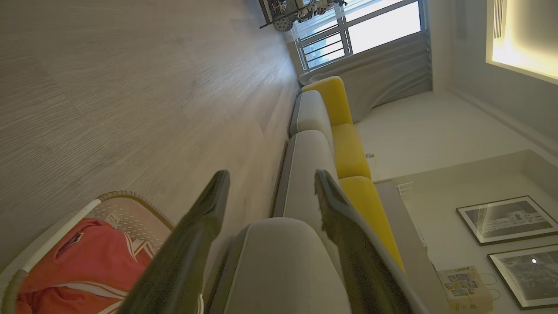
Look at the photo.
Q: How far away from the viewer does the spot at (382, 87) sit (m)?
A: It's roughly 3.371 m from the lens.
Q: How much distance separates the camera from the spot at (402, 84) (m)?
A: The depth is 3.356 m.
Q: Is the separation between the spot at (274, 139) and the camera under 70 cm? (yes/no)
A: no
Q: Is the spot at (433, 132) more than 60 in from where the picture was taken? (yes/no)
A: yes
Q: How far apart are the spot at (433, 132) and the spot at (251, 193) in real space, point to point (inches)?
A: ~103.1 in
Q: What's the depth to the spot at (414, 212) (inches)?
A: I'd say 83.4 in.
